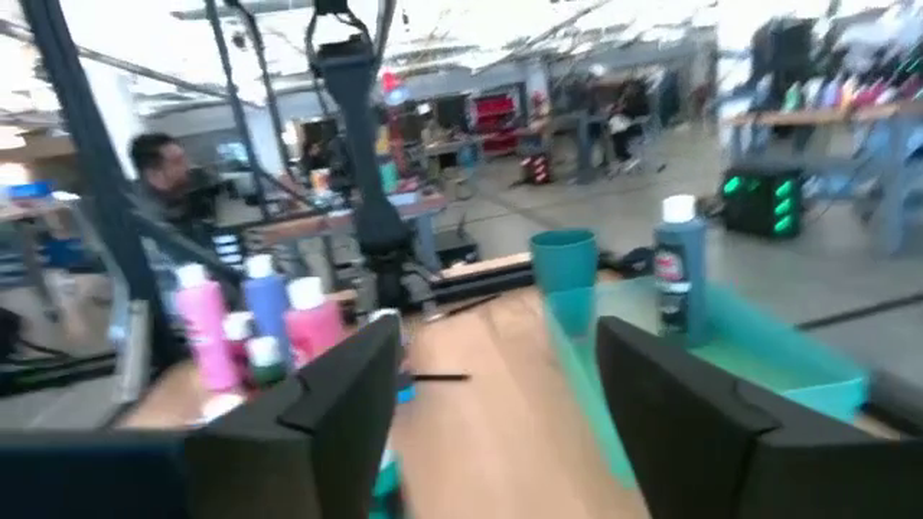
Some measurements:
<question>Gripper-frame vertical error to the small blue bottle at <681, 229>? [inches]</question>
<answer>3.5in down.</answer>
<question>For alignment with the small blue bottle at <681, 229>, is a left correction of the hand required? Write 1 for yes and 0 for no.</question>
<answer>0</answer>
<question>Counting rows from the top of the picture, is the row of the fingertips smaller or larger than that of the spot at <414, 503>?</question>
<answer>Smaller.</answer>
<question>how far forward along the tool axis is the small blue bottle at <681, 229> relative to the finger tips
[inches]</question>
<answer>About 14.5in.</answer>
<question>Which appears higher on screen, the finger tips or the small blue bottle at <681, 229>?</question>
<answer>The small blue bottle at <681, 229>.</answer>
